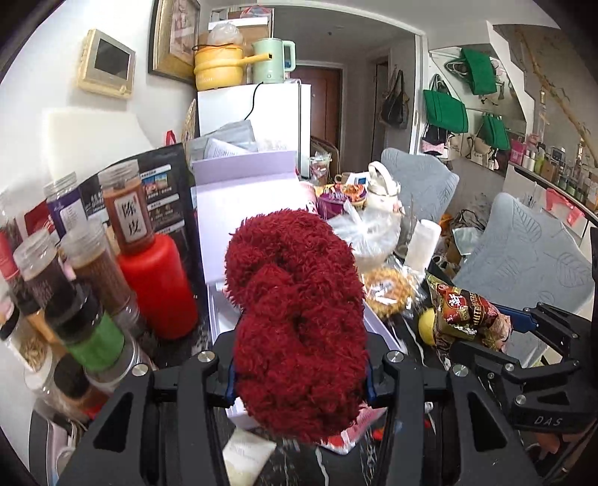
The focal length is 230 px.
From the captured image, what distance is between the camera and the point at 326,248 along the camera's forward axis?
9.7 centimetres

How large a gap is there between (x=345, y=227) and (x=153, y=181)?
0.353 m

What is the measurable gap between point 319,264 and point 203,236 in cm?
34.7

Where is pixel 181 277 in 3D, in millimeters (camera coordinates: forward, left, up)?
(304, 170, -37)

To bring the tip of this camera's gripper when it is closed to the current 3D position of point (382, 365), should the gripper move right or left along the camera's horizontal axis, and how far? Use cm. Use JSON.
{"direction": "right", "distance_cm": 3.2}

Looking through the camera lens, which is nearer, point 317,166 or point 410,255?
point 410,255

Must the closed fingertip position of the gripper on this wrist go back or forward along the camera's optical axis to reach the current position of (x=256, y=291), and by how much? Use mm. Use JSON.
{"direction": "back", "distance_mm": 43}

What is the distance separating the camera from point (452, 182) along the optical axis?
0.544 meters

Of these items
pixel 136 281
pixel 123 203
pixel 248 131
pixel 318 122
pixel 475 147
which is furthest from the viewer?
pixel 318 122

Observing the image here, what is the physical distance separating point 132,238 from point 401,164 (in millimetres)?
924

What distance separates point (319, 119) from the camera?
338.4cm

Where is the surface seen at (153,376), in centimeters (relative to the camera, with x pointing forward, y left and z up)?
(6.5, 5.4, -4.7)

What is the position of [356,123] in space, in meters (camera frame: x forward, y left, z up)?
(3.010, -0.896, 1.957)

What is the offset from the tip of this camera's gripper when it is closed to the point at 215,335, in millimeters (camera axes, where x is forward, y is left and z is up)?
(162, 114, -81)

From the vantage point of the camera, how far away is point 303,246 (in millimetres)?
95

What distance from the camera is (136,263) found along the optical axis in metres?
0.242

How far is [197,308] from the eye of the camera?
358 mm

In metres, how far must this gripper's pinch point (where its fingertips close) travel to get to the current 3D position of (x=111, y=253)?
0.221

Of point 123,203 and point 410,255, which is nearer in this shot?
point 123,203

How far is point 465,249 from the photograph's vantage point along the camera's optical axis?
1415 millimetres

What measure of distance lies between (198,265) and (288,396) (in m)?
0.416

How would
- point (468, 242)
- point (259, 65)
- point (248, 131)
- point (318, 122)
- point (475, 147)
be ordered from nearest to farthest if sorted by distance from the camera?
point (248, 131) → point (259, 65) → point (468, 242) → point (475, 147) → point (318, 122)

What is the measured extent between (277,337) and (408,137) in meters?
2.188

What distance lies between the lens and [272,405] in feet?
0.200

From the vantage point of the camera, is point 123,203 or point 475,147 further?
point 475,147

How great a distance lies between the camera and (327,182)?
34.24 inches

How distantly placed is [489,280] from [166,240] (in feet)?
2.552
